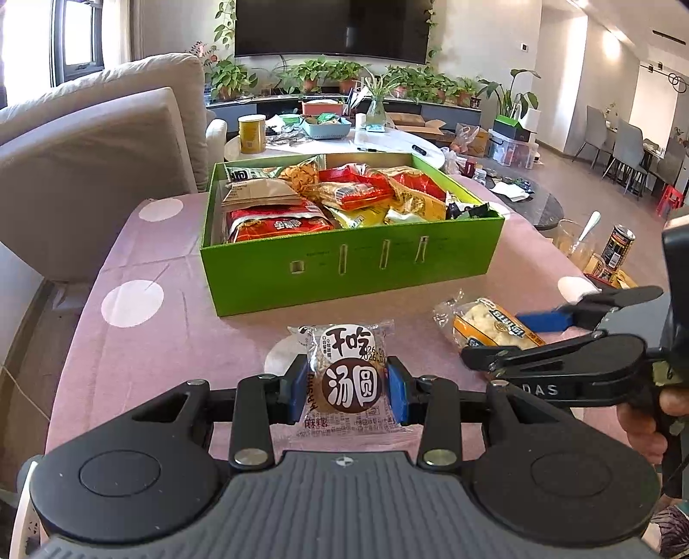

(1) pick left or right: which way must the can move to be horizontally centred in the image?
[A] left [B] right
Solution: [A] left
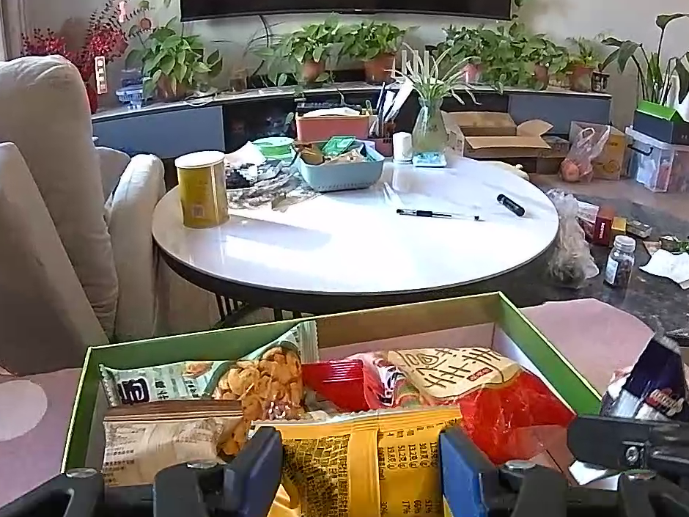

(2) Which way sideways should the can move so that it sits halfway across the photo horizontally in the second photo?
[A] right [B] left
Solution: [A] right
